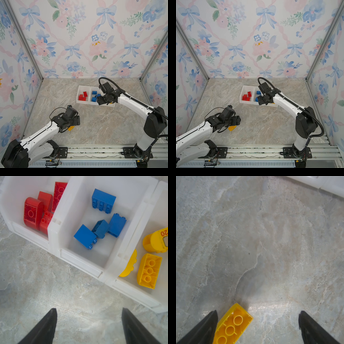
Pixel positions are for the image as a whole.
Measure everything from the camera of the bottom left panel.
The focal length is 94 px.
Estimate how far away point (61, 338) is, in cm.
23.3
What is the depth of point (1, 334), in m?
0.245
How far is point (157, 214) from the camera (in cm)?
19.4
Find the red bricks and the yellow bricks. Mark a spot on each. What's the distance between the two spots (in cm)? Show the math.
Red bricks: at (34, 210), depth ≈ 21.2 cm
Yellow bricks: at (149, 270), depth ≈ 20.1 cm
Difference in the image plane ≈ 28.1 cm
Depth difference = 21.2 - 20.1 = 1.1 cm
Straight-line distance = √(difference in the image plane² + depth difference²) = √(28.1² + 1.1²) = 28.1 cm
